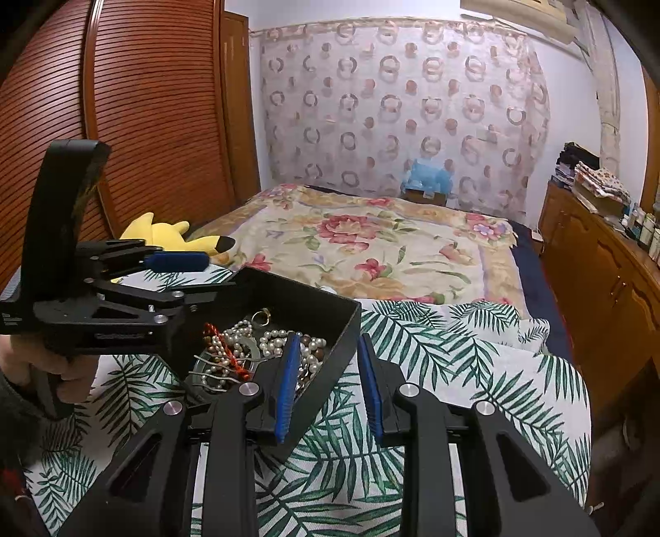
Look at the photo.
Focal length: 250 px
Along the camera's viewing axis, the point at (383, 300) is 68.0 cm out.
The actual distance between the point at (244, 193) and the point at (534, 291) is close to 156.1 cm.
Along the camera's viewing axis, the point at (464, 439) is 6.1 cm out.
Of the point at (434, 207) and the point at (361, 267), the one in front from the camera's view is the point at (361, 267).
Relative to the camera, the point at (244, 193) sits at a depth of 143.9 cm.
